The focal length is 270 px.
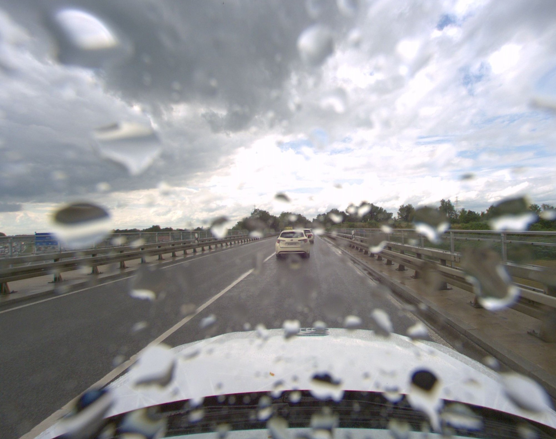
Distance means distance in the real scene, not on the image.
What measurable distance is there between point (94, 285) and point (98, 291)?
0.99 meters

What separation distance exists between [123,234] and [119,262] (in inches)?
250

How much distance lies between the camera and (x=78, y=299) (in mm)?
6461

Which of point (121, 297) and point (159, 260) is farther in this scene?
point (159, 260)

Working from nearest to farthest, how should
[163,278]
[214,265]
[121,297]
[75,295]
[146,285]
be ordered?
[121,297] < [75,295] < [146,285] < [163,278] < [214,265]

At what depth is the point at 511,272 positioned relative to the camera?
139 inches

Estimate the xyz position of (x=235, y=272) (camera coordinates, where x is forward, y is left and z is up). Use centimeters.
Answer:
(944, 143, -183)

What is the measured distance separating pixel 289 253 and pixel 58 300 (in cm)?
860

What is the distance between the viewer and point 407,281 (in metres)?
6.56

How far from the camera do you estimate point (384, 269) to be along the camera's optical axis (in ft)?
28.5

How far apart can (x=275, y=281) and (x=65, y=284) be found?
5.68 meters

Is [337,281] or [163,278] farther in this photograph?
[163,278]

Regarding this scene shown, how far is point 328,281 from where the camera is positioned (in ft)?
24.0

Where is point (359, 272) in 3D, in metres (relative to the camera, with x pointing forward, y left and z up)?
(8.72, -2.73, -1.74)

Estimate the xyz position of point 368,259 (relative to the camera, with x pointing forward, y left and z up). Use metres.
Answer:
(11.35, -3.98, -1.73)

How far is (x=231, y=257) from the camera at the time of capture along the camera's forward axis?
14.6 m

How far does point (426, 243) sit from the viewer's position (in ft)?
28.5

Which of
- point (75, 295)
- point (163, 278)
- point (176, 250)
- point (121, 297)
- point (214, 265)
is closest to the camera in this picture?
point (121, 297)

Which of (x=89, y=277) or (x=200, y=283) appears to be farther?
(x=89, y=277)

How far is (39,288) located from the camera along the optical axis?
7583 millimetres

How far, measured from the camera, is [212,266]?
11.1m

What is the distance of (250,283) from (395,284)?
3866mm

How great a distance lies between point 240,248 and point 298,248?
917cm
